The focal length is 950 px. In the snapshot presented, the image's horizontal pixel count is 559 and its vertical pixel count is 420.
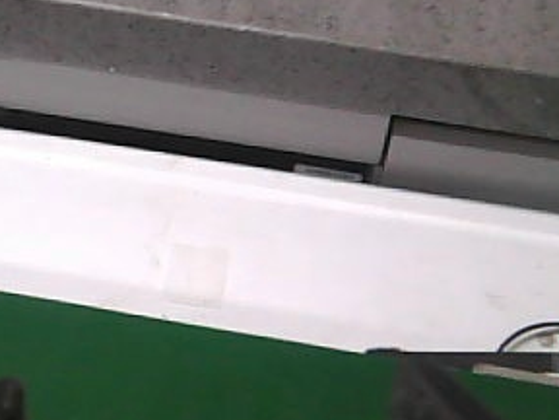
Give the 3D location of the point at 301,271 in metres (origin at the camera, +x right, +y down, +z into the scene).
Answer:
(0.011, 0.031, 0.492)

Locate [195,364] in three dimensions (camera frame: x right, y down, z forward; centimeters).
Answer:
(-3.2, 5.8, 35.9)

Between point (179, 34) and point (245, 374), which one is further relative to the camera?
point (179, 34)

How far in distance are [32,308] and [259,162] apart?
218 mm

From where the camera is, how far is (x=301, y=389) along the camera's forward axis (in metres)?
0.36

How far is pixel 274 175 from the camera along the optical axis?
54.4 cm

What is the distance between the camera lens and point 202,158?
0.56 metres

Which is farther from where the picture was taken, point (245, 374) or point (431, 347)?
point (431, 347)

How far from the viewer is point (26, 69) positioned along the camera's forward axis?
520 mm

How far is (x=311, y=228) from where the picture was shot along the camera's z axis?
1.698 feet

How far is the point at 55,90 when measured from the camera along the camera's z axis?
531 millimetres

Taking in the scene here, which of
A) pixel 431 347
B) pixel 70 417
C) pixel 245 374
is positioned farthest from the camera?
pixel 431 347

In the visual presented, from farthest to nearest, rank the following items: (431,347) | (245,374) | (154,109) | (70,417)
(154,109) → (431,347) → (245,374) → (70,417)

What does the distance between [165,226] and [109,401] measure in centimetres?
17.1

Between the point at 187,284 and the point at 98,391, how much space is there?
13.4 cm

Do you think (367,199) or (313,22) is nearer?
(313,22)

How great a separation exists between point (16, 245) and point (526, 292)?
0.859 ft

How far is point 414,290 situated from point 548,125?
4.25 inches

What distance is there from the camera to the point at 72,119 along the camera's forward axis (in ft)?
1.80

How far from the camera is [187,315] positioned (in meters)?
0.46

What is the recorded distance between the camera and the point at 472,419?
0.10 meters

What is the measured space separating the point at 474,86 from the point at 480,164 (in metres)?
0.07

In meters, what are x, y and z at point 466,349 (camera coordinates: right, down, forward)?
(0.088, 0.066, 0.468)
